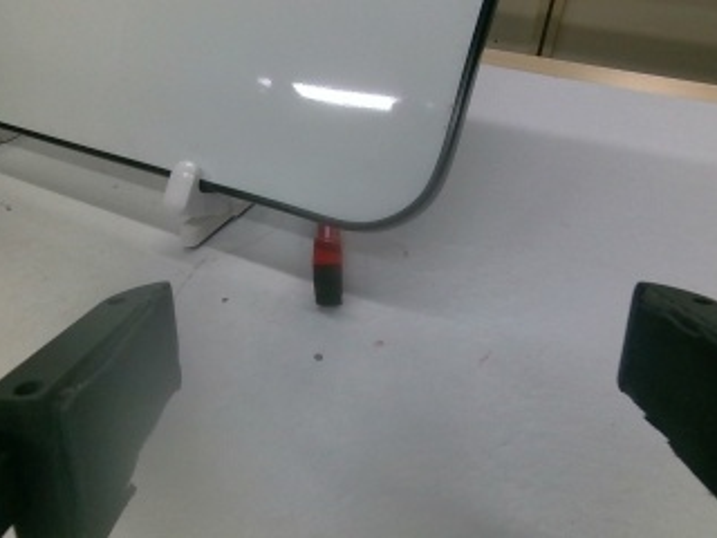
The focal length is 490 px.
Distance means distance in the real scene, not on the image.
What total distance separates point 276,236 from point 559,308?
0.120m

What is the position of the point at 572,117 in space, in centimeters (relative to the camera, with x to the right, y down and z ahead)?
(13.0, -9.2, 29.6)

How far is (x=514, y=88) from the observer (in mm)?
326

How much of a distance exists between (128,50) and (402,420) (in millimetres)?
189

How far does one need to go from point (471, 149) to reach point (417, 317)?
0.129m

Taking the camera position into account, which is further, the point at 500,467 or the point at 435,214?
the point at 435,214

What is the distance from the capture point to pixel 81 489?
6.1 centimetres

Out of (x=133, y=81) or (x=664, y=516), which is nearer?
(x=664, y=516)

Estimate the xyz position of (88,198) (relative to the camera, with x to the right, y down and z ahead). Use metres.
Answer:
(-0.133, -0.035, 0.237)

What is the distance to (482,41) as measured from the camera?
160 millimetres

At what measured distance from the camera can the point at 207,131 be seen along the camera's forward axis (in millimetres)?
195

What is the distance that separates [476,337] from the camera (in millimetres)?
176

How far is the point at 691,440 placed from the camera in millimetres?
79

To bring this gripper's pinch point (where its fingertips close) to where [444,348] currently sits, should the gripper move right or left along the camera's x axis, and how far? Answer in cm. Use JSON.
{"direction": "right", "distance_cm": 2.3}

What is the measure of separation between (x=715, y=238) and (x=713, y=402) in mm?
181

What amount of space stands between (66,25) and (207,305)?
0.151 m

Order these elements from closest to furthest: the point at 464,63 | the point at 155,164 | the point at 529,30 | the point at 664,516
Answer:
1. the point at 664,516
2. the point at 464,63
3. the point at 155,164
4. the point at 529,30

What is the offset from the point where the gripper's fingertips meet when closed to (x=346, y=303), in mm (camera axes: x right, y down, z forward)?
(-12, 7, 75)

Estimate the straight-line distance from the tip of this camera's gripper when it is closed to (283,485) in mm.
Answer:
66

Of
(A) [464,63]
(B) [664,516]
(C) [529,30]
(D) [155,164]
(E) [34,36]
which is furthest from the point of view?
(C) [529,30]

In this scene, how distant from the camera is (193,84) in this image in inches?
7.74

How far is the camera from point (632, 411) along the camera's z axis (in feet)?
0.508

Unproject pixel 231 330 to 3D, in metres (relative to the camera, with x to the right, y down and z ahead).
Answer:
(-0.046, 0.022, 0.177)

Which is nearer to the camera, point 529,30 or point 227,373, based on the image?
point 227,373

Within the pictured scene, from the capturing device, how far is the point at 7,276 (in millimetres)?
197

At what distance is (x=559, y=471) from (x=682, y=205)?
0.531ft

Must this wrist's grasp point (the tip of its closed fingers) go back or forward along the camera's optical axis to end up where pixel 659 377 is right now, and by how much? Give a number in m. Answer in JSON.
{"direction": "back", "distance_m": 0.029}
